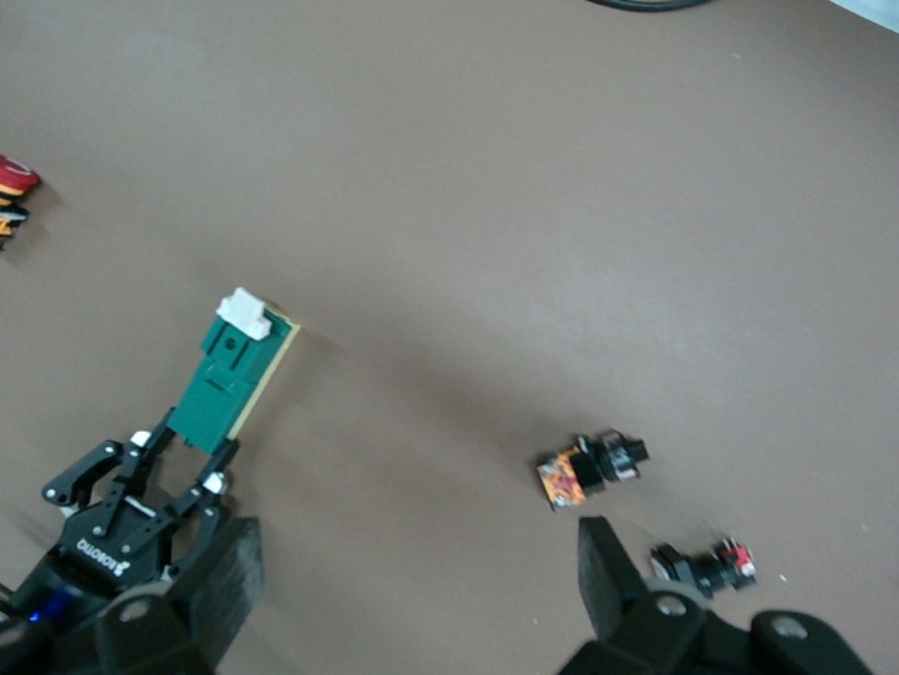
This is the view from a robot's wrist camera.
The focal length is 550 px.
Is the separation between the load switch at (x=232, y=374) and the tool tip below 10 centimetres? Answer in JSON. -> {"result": false}
